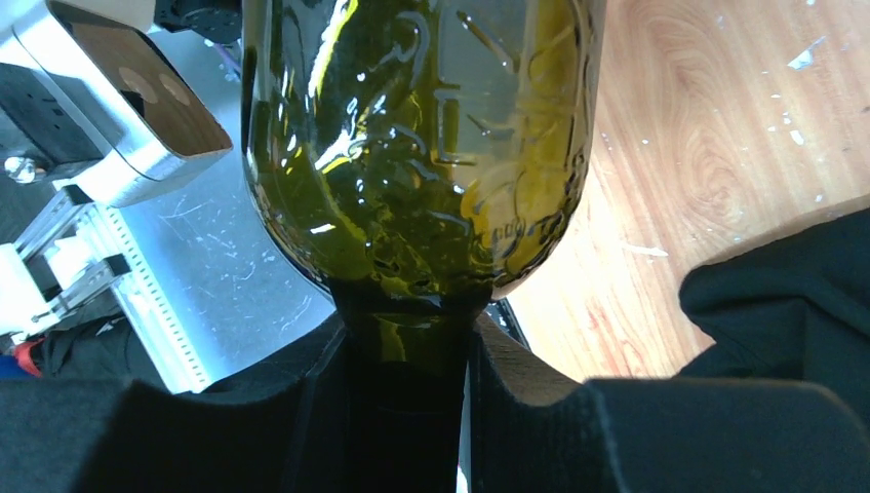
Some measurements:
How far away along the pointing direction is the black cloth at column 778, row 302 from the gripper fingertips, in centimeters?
Roughly 5.7 centimeters ahead of the tips.
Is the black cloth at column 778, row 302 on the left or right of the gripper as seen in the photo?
Going by the photo, right.
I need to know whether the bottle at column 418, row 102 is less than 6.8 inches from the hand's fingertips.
Yes.
